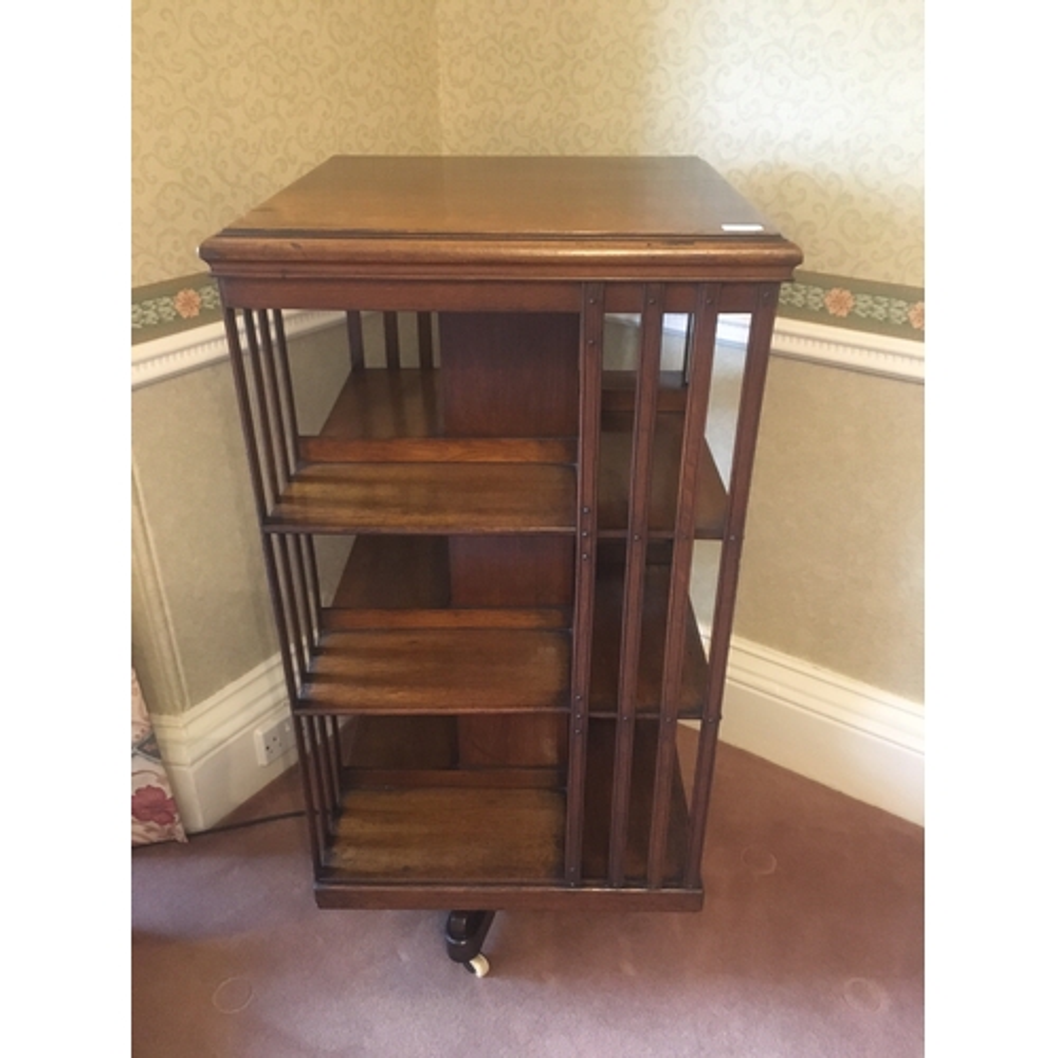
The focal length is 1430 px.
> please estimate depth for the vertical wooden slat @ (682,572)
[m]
About 2.16 m
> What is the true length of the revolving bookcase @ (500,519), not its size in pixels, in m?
About 1.30 m
